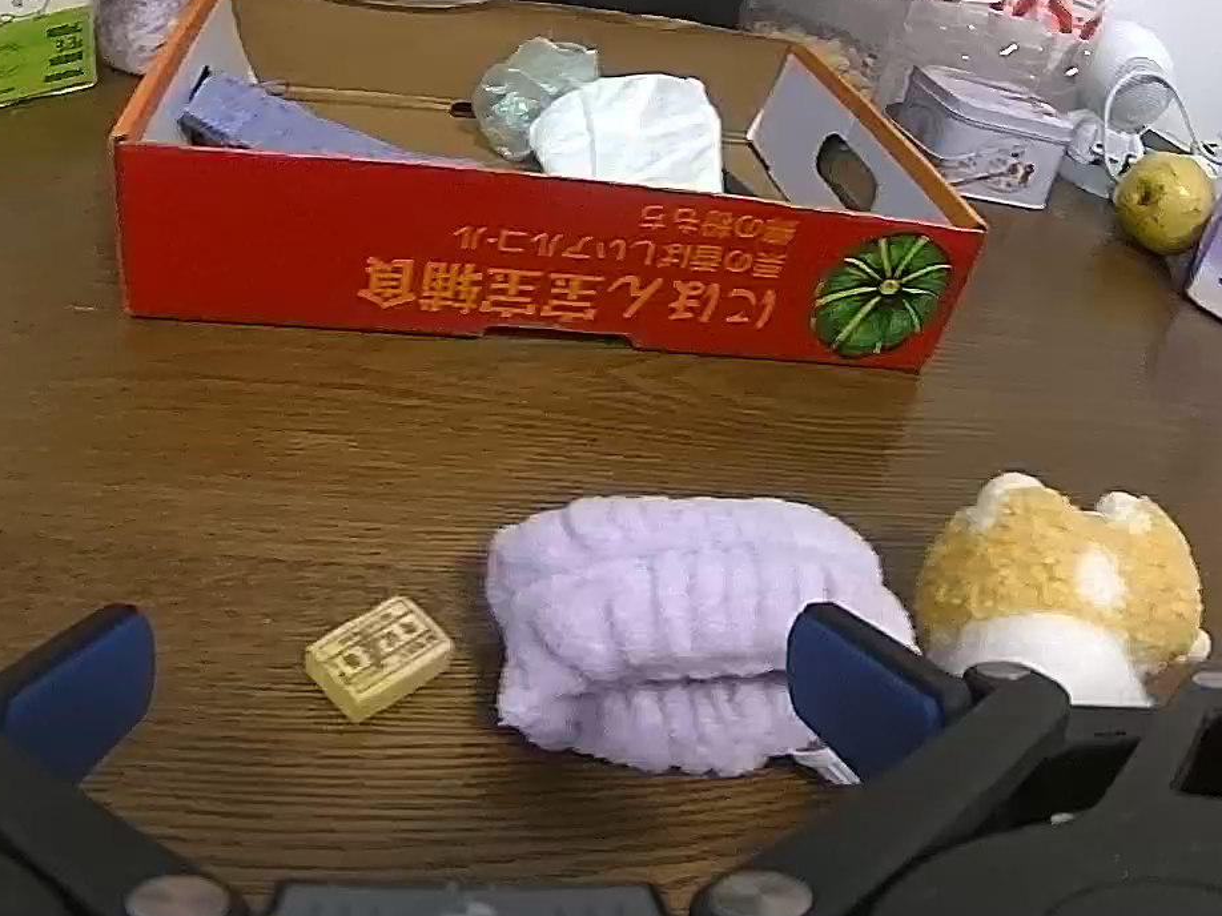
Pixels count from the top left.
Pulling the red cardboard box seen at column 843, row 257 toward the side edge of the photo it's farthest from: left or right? left
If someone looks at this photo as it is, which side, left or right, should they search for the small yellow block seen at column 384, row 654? left
